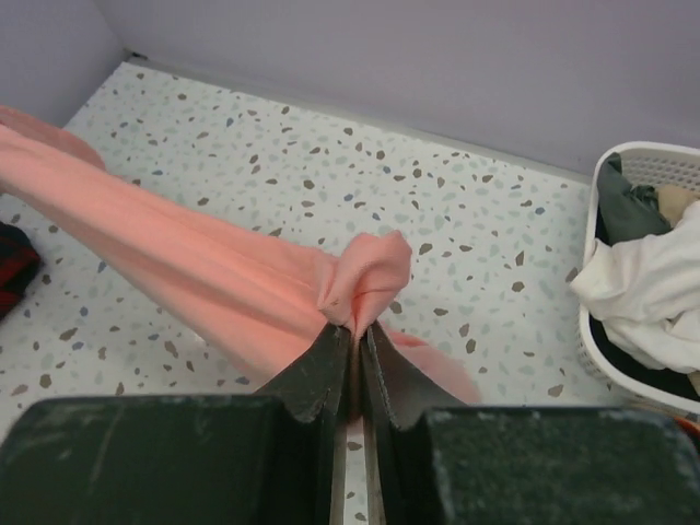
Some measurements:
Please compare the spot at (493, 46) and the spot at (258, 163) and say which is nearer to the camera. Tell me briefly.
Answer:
The spot at (493, 46) is nearer.
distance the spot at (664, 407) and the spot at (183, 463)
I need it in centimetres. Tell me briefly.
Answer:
Just about 56.7 centimetres.
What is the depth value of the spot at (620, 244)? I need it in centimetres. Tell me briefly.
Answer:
The spot at (620, 244) sits about 47.9 centimetres away.
